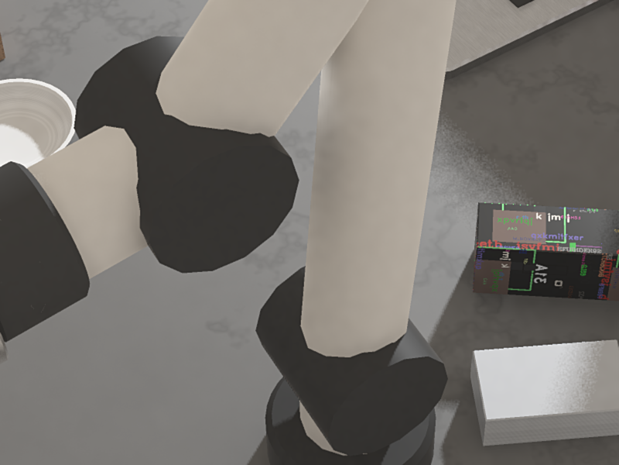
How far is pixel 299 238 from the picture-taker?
1130 millimetres

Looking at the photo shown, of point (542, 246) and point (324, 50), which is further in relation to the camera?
point (542, 246)

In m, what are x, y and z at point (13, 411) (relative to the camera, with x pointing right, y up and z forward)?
(-0.181, -0.109, 1.042)

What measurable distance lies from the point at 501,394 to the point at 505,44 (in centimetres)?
32.4

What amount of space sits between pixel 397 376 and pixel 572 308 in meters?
0.22

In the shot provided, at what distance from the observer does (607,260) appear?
106.0 centimetres

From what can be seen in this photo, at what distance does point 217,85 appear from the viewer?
743mm

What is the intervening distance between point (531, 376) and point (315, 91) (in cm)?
30.4

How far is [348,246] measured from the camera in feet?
2.78

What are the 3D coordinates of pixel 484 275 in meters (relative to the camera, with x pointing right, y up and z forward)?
(0.111, -0.027, 1.082)

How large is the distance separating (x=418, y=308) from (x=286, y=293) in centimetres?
17.0

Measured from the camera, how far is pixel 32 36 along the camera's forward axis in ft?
4.15

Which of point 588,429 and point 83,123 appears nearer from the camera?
point 83,123

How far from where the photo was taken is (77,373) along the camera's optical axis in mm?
1060

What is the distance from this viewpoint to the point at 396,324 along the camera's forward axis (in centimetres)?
90.0

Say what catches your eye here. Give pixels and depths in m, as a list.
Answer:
- block (546, 392): 1.011 m

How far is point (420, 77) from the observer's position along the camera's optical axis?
0.77m

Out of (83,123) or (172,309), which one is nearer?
(83,123)
